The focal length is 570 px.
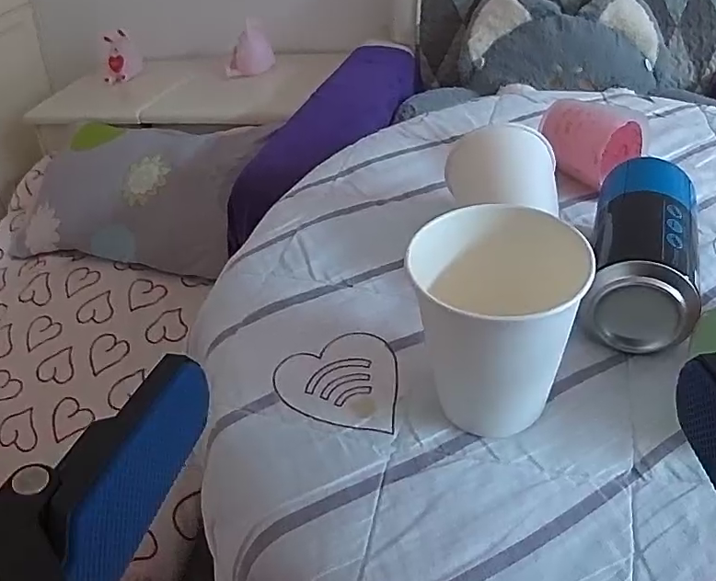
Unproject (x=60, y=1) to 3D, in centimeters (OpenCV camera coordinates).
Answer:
(-102.3, -88.5, 150.7)

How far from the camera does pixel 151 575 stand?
0.630 metres

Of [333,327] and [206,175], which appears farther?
[206,175]

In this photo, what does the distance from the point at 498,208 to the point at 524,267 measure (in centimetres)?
2.8

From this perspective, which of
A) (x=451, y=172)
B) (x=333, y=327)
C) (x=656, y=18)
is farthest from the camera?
(x=656, y=18)

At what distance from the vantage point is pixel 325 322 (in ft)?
1.029

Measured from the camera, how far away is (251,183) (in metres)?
0.740

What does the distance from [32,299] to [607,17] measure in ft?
4.111

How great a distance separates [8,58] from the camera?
1.538 metres

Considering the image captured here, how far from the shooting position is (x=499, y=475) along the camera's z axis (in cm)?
23.0

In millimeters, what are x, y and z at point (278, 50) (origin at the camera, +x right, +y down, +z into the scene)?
(-227, -631, 1411)

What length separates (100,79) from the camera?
1484 millimetres

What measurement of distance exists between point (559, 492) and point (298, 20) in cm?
138.6

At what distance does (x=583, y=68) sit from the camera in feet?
2.871

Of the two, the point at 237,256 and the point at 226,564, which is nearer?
the point at 226,564

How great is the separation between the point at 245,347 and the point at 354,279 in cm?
7.8

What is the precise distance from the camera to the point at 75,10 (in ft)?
4.970

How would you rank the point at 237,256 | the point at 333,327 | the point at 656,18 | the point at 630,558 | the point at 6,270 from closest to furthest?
the point at 630,558 → the point at 333,327 → the point at 237,256 → the point at 656,18 → the point at 6,270

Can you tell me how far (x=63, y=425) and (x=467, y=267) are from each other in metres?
0.799

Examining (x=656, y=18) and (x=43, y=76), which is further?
(x=43, y=76)

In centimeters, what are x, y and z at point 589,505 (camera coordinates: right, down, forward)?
(9.2, 9.3, 21.2)

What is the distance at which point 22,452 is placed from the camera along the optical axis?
76.0cm

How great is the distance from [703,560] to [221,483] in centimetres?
21.4
